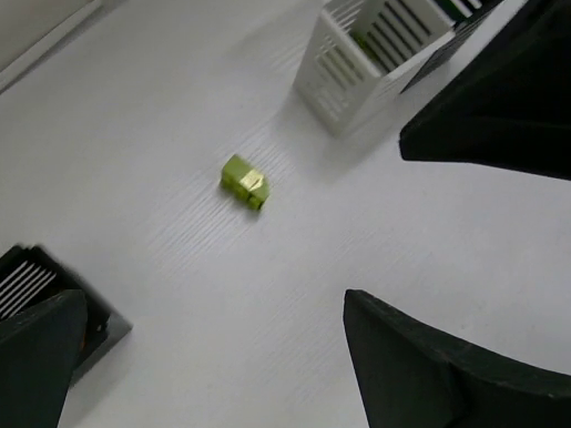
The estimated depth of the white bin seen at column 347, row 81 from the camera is 35.5 cm.
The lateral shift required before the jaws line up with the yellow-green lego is 1.8 cm right.
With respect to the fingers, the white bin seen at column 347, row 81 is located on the right.
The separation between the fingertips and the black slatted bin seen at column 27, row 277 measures 21.9 cm.
